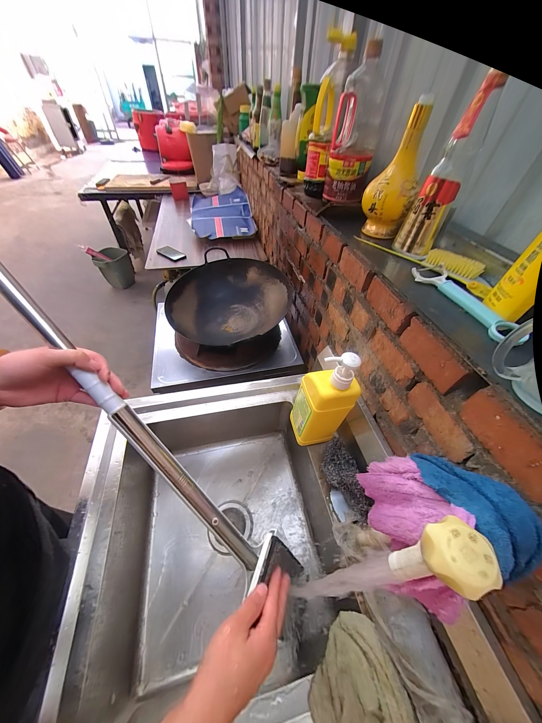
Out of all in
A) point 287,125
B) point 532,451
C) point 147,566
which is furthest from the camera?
point 287,125

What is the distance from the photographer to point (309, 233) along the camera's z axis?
2.244 feet

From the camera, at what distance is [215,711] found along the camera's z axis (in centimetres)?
20.7

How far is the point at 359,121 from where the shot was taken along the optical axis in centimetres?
56.4

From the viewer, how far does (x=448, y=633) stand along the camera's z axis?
1.039 feet

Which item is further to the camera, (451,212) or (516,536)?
(451,212)

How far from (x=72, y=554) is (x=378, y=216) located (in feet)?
2.80

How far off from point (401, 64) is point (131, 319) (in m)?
2.18

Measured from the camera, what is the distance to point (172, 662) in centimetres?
46.1

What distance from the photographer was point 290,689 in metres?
0.33

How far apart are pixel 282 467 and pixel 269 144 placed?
1.41 meters

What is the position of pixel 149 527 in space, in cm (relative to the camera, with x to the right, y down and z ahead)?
(-31.0, 42.6, 59.8)

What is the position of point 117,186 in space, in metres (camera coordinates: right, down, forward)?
(-1.209, -1.383, 1.839)

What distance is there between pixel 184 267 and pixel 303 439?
103.1 cm

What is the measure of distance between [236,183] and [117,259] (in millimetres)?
1265

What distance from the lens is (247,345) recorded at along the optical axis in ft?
2.81

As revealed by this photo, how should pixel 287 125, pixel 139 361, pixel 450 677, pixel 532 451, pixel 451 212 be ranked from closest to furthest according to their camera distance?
pixel 532 451 < pixel 450 677 < pixel 451 212 < pixel 287 125 < pixel 139 361

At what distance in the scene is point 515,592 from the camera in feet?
0.86

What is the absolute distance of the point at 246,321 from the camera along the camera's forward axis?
0.91 metres

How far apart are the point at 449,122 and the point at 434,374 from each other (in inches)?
20.92

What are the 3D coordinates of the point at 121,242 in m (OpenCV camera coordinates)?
(-1.378, -1.101, 2.151)

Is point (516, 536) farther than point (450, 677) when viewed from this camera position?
No

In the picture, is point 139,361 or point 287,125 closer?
point 287,125
